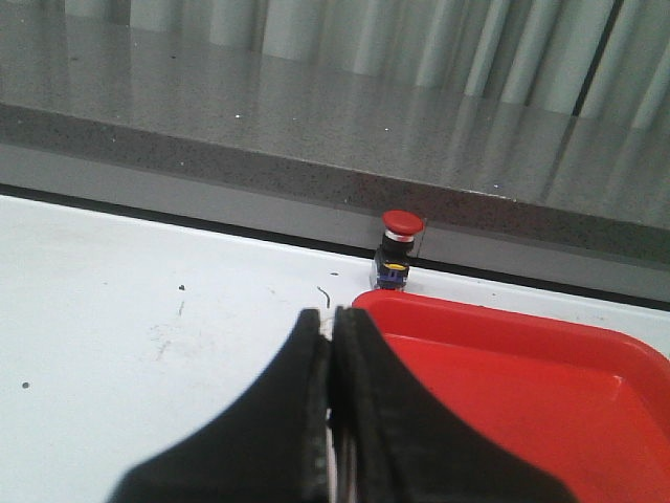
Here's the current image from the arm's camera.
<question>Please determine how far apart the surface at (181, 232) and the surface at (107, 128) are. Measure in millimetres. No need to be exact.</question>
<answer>123 millimeters</answer>
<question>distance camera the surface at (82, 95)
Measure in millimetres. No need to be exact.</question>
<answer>566 millimeters</answer>
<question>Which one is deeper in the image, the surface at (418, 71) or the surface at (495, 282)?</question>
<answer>the surface at (418, 71)</answer>
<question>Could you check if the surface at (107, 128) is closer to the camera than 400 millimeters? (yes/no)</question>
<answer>no</answer>
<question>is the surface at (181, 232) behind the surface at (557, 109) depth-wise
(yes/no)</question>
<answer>no</answer>
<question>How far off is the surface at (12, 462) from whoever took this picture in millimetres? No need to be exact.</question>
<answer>275 millimeters</answer>
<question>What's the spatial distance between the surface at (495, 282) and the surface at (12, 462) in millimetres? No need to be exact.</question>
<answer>455 millimeters</answer>
